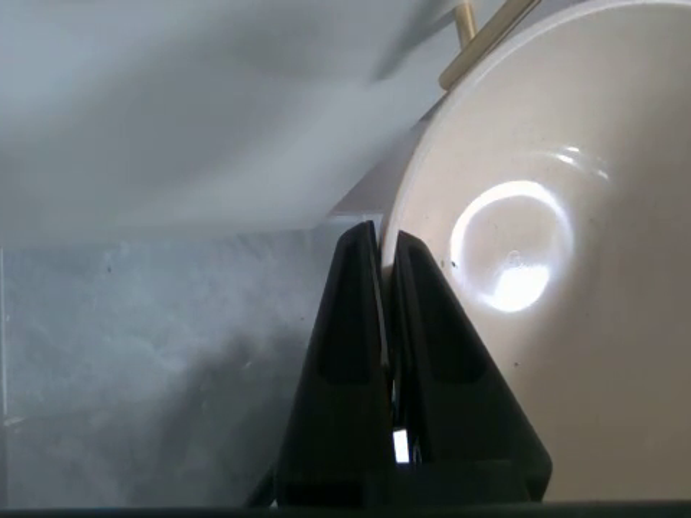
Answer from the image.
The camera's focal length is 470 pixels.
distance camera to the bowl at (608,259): 6.5 inches
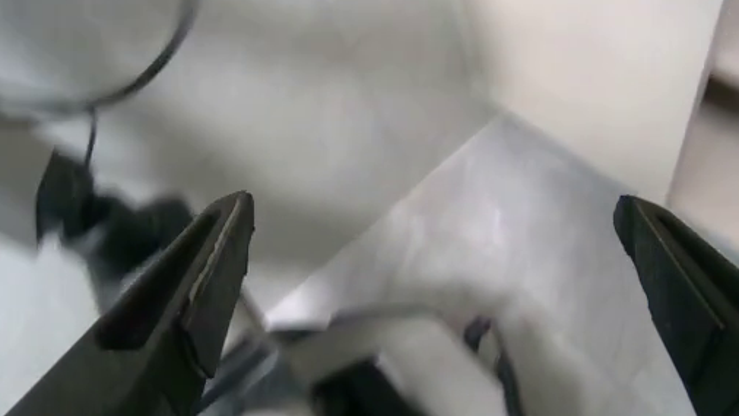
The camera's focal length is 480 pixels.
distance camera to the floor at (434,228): 40.2 inches
